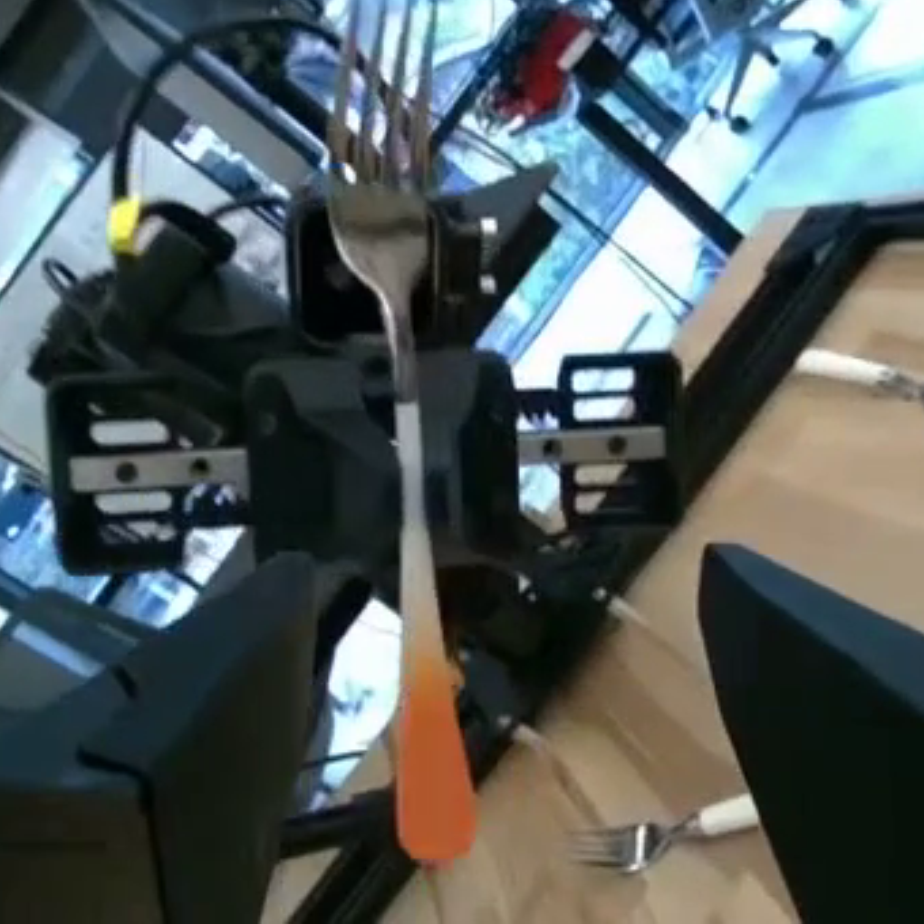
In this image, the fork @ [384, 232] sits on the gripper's left.
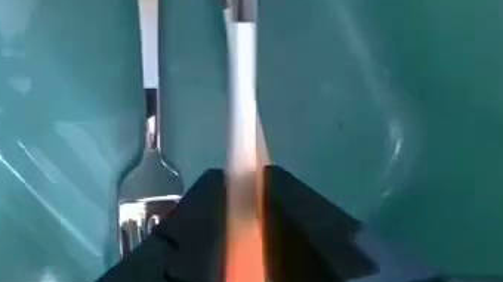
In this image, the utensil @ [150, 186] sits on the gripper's left.
